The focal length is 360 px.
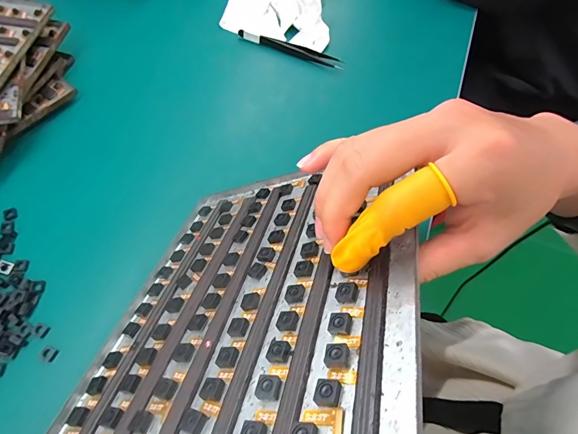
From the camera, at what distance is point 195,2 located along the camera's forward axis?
0.46 meters

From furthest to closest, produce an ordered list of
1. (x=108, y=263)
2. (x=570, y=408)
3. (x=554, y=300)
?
(x=554, y=300)
(x=108, y=263)
(x=570, y=408)

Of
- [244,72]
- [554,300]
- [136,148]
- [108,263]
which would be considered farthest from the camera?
[554,300]

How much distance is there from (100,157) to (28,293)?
0.14 m

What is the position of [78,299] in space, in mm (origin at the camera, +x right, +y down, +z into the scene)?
(-173, 68, 298)

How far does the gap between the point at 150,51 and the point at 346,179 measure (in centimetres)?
35.0

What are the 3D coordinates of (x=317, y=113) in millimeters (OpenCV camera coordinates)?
(29, -106, 370)

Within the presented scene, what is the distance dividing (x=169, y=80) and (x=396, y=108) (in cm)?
24.1

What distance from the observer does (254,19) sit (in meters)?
0.43

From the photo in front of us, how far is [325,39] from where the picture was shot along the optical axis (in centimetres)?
42.3

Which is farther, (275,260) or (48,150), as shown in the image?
(48,150)

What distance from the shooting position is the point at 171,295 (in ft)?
0.75

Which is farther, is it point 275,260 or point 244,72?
point 244,72

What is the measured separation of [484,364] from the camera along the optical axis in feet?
1.04

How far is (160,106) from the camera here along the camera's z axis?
1.200 feet

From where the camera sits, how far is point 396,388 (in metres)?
0.12

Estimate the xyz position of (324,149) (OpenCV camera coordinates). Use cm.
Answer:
(1.9, -3.7, 19.6)

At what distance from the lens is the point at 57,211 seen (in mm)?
313

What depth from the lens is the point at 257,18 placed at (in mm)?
435

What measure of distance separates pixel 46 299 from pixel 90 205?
8.5 cm

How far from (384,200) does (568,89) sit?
0.67 m

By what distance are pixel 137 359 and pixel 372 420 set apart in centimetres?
13.4

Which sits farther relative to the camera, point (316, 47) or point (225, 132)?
point (316, 47)
